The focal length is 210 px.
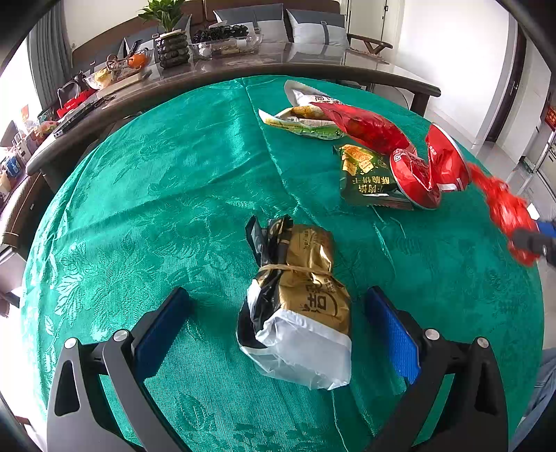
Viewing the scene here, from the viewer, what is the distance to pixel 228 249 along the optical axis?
12.8 cm

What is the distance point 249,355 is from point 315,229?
69mm

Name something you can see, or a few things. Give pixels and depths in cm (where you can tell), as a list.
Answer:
- gold bag (306,282): 8.8 cm
- green packet (365,174): 15.5 cm
- white packet (313,99)

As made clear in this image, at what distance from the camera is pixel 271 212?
144 millimetres

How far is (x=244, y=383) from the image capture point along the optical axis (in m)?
0.084

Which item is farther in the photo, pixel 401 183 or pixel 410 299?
pixel 401 183

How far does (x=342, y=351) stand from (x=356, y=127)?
150mm

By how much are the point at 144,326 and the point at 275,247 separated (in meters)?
0.071

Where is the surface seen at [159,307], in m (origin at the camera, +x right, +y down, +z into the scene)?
(-0.056, 0.035, 0.085)

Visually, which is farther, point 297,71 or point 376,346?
point 297,71

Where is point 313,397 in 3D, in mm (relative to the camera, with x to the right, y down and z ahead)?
(17, 79, 79)

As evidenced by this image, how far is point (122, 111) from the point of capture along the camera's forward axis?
293 millimetres

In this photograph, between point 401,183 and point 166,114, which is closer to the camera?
point 401,183

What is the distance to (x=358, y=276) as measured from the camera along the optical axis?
118mm

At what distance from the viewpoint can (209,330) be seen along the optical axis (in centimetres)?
10.0

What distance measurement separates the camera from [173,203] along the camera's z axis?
15.0 cm

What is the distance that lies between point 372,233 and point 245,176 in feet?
0.346

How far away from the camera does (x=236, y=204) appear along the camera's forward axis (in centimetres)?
14.8
